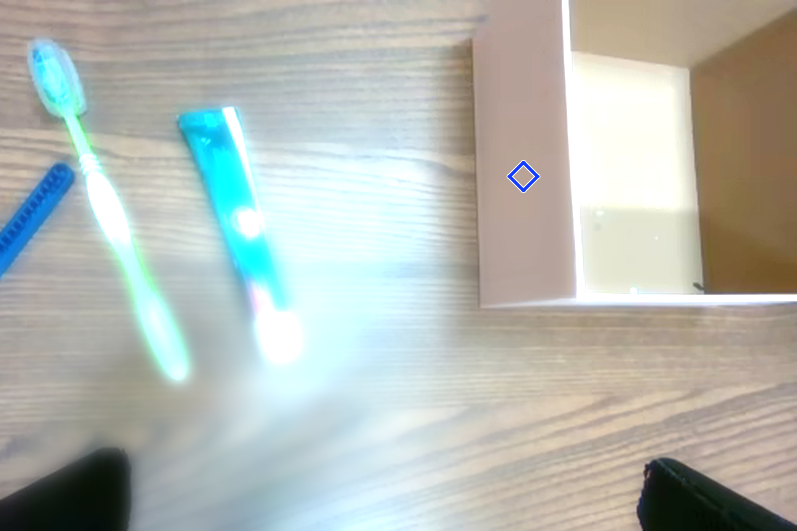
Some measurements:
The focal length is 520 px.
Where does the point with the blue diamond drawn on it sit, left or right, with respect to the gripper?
Right.
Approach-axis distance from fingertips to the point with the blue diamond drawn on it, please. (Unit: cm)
20.6 centimetres.
